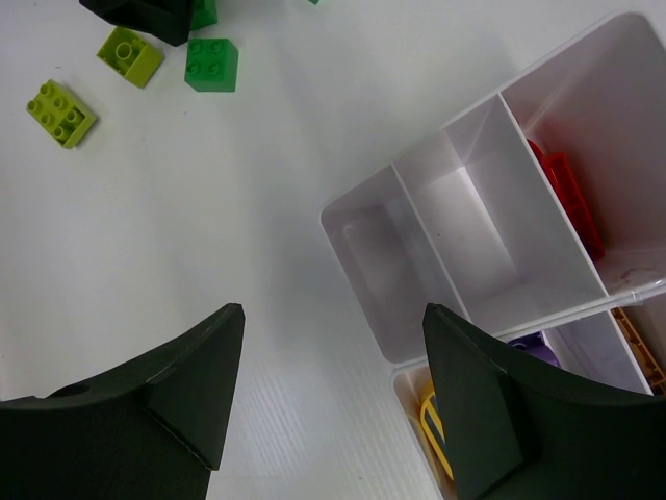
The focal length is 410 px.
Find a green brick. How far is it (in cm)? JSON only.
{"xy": [56, 108], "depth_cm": 30.7}
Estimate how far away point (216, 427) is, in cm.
11.6
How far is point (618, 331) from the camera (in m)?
0.156
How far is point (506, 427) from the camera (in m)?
0.079
